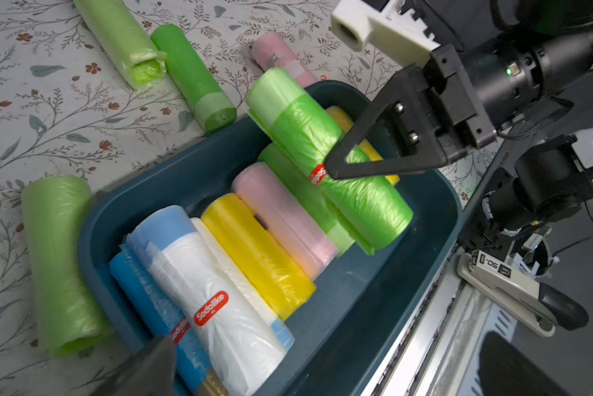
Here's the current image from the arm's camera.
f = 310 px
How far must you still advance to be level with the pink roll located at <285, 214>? Roughly 0.202 m.
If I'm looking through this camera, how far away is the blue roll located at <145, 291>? Roughly 0.245 m.
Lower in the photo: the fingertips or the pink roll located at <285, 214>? The fingertips.
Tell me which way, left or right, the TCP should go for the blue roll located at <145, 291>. Left.
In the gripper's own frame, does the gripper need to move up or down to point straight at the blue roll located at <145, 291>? Down.
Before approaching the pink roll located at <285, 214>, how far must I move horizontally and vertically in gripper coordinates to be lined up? 0.040 m left and 0.089 m down.
